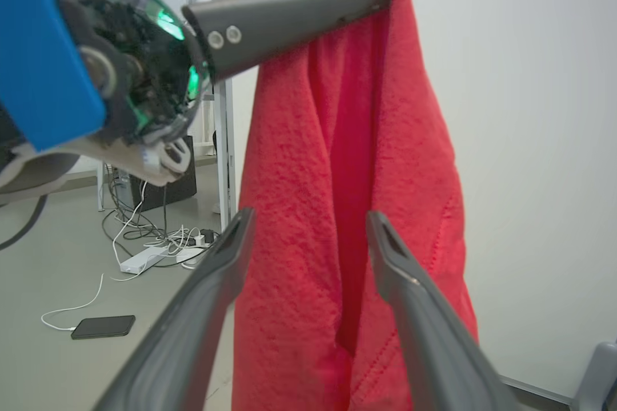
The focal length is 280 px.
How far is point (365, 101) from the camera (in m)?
0.113
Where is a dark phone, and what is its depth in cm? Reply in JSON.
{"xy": [103, 327], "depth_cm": 85.0}
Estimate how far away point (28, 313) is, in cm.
88.5
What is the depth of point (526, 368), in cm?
61.6
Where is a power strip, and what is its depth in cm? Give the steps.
Pixel: (149, 260)
Endpoints: (122, 272), (166, 247)
Span in the image = √((166 - 122)² + (272 - 247)²) = 51 px
Real span ≈ 21.4 cm
Depth = focal length · real span / span in the image = 280 · 21.4 / 51 = 117.5 cm
